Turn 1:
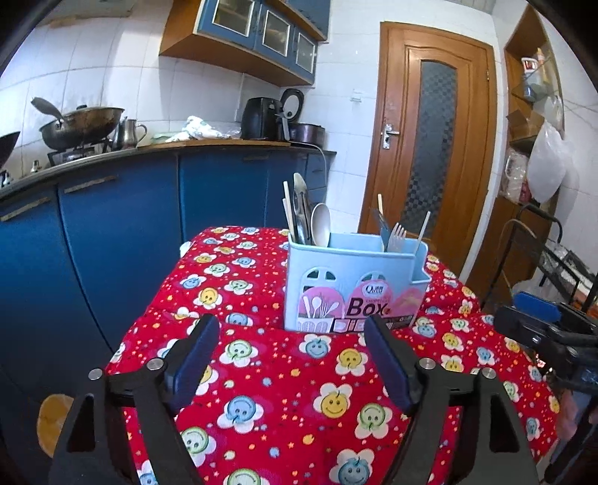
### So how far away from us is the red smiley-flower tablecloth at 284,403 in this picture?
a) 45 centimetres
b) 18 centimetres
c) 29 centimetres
b

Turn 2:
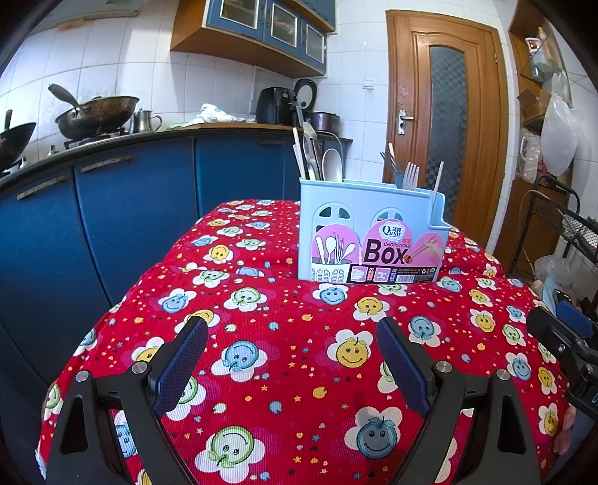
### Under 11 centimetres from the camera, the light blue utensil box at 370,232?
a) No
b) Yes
a

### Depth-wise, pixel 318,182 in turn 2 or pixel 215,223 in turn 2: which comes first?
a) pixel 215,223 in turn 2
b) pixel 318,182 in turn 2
b

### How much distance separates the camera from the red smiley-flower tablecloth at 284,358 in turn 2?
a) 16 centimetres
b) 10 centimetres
a

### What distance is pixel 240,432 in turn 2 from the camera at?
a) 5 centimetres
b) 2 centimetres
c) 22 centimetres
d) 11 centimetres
d

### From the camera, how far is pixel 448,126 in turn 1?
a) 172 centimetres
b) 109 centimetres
b

